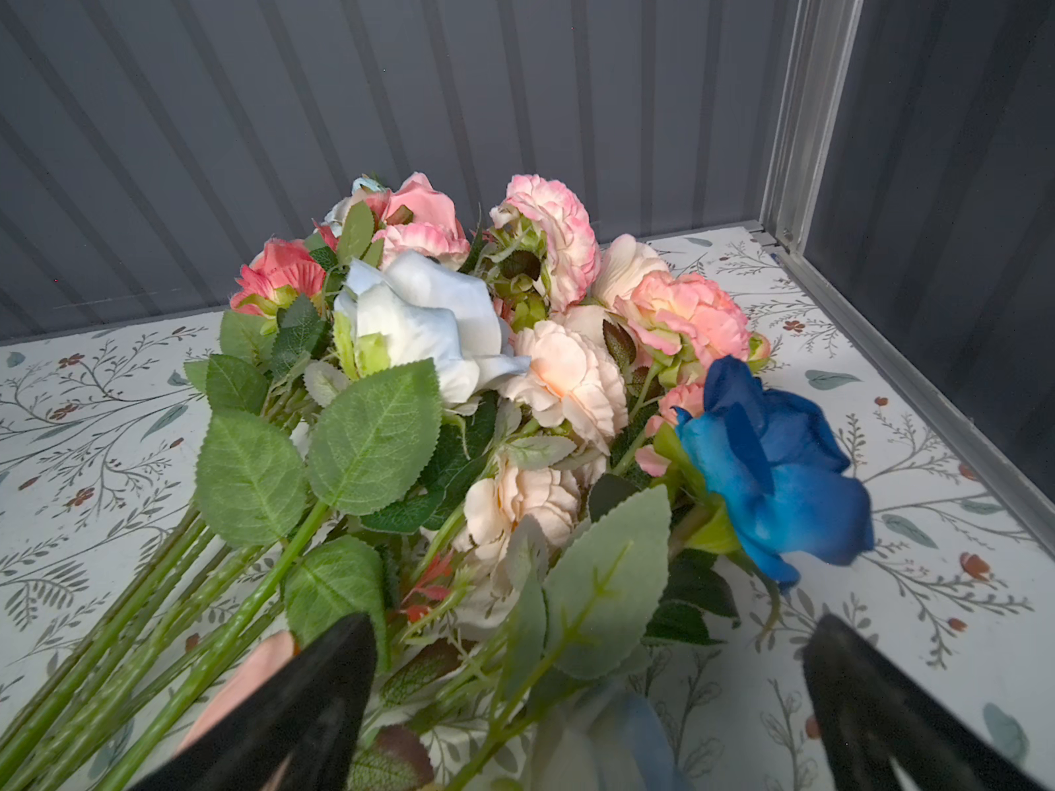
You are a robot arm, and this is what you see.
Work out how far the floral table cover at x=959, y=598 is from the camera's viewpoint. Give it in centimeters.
Roughly 18.9 centimeters from the viewpoint.
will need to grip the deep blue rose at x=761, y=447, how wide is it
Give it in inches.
Probably around 1.6 inches.
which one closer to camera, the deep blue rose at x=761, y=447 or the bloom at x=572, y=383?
Should be the deep blue rose.
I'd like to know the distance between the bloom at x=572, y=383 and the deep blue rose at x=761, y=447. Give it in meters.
Best guess: 0.088 meters.
